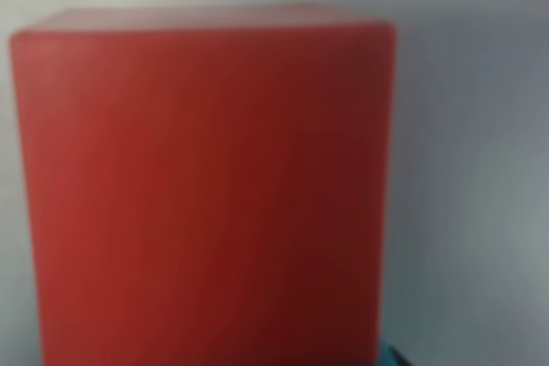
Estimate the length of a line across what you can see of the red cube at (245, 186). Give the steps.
Real span: about 4.3 cm
Endpoints: (29, 196), (384, 181)
Span in pixels = sqrt((384 - 29)^2 + (196 - 181)^2) = 355 px
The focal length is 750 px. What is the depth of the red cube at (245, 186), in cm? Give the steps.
Distance = focal length * real span / span in pixels = 750 * 4.3 / 355 = 9.1 cm
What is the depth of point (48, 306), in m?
0.095
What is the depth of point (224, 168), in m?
0.089
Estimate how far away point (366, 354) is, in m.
0.098
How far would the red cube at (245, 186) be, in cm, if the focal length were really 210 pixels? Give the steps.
Distance = focal length * real span / span in pixels = 210 * 4.3 / 355 = 2.5 cm
